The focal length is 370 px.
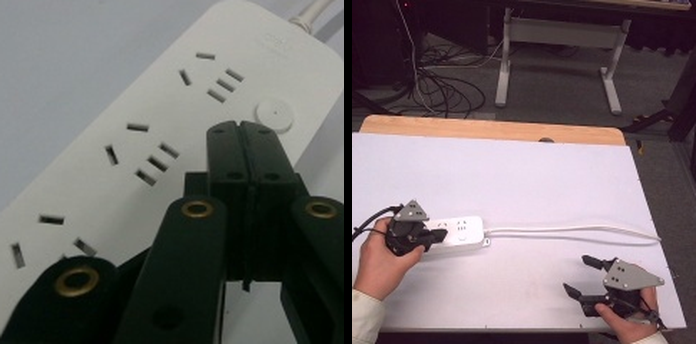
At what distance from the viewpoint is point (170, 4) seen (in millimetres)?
203

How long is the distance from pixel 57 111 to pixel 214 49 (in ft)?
0.251

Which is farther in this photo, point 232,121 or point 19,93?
point 19,93

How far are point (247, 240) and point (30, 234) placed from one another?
0.069 meters

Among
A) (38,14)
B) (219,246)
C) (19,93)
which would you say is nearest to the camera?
(219,246)

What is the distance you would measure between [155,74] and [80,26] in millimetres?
76

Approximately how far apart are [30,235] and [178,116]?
64mm

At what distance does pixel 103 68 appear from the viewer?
184 millimetres

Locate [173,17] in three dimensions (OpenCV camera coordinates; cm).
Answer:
(0.1, -8.4, 19.9)

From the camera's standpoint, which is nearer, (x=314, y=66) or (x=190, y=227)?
(x=190, y=227)

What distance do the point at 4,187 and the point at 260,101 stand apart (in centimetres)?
11.0

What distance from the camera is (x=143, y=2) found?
0.203m

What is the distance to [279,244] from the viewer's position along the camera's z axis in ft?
0.278

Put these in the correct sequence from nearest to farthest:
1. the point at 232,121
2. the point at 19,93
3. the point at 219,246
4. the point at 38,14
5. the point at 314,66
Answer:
the point at 219,246, the point at 232,121, the point at 314,66, the point at 19,93, the point at 38,14

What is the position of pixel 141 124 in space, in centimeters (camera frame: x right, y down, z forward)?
(-1.1, -1.7, 13.4)

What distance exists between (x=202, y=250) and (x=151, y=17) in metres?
0.166

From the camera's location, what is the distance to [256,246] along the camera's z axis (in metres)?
0.086

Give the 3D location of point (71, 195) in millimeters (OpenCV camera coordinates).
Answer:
(-32, 8, 122)

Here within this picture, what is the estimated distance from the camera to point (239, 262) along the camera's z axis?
87 millimetres

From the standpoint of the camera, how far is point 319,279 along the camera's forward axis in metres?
0.063

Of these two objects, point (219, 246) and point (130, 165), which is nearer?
point (219, 246)

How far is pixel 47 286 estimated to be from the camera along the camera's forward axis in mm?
63

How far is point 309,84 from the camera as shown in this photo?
0.143 meters
